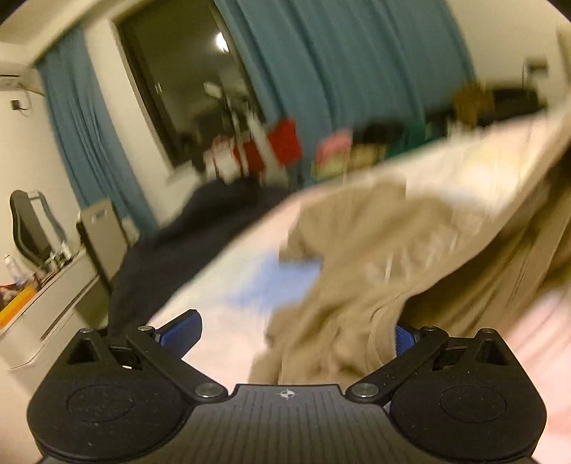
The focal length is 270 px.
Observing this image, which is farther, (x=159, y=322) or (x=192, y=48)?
(x=192, y=48)

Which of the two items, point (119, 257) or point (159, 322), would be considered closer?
point (159, 322)

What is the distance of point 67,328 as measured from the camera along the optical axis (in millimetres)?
760

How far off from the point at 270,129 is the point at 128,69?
45.46 inches

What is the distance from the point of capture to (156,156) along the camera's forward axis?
1502mm

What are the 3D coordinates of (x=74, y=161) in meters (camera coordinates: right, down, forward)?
(-1.416, -0.587, 1.293)

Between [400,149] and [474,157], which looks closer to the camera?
[474,157]

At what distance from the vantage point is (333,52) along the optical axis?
123.7 cm

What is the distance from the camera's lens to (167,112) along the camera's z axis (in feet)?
4.864

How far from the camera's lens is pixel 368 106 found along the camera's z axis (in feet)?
4.566

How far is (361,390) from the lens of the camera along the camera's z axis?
0.197 ft

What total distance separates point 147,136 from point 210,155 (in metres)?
0.459

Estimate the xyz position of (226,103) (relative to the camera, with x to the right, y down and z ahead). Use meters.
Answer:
(-0.227, -0.548, 0.881)

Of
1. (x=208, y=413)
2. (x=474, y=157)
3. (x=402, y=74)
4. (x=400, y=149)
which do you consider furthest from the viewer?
(x=402, y=74)

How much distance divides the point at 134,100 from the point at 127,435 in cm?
188.9

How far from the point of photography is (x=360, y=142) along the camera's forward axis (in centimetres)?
128.1

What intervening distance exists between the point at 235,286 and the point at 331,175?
3.306 feet

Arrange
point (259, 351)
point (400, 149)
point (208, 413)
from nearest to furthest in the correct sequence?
point (208, 413) < point (259, 351) < point (400, 149)

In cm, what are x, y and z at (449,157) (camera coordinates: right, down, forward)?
(38.9, -22.0, 52.8)

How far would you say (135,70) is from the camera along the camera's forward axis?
1290 mm

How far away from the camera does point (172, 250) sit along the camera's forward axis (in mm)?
478

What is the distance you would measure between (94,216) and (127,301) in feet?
2.882

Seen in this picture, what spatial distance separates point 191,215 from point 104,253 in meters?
0.846
